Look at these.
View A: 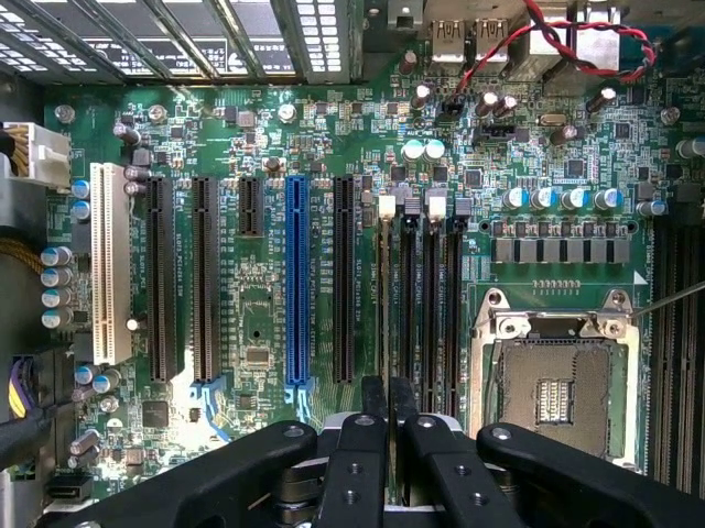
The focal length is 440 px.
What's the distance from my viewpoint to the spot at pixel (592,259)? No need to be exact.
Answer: About 19 cm.
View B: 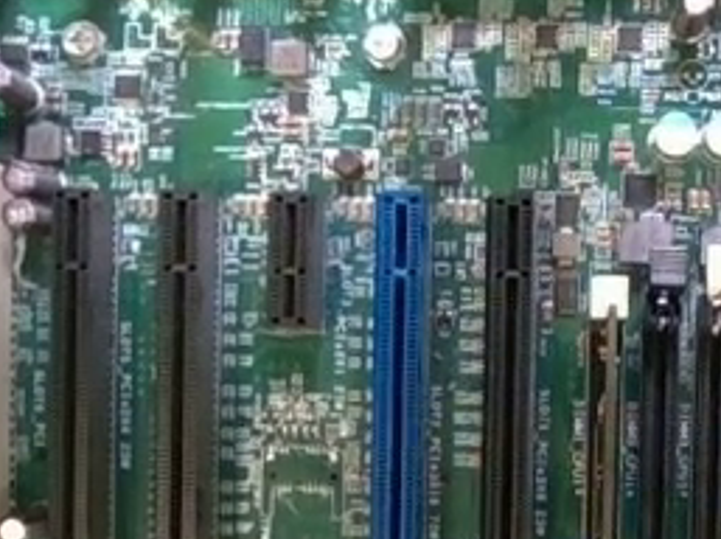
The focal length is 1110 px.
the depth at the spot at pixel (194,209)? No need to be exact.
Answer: The spot at pixel (194,209) sits about 22 cm away.
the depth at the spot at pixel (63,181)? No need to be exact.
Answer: The spot at pixel (63,181) sits about 23 cm away.
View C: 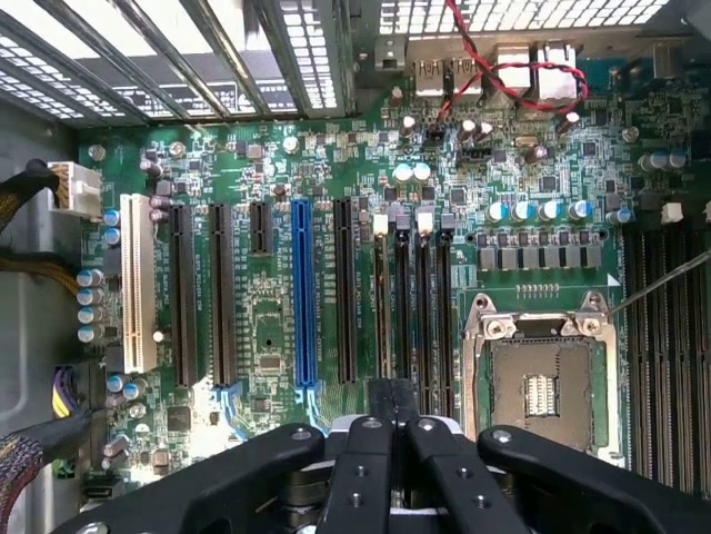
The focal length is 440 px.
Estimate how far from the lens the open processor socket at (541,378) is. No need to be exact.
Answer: 22 cm from the camera.
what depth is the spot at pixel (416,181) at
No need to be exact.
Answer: Around 22 cm.
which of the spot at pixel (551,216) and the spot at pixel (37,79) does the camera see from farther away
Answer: The spot at pixel (551,216) is the farther one.
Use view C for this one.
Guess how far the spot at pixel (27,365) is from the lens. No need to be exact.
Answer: I'd say 20 cm.
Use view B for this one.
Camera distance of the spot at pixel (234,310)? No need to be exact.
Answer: Close to 22 cm.
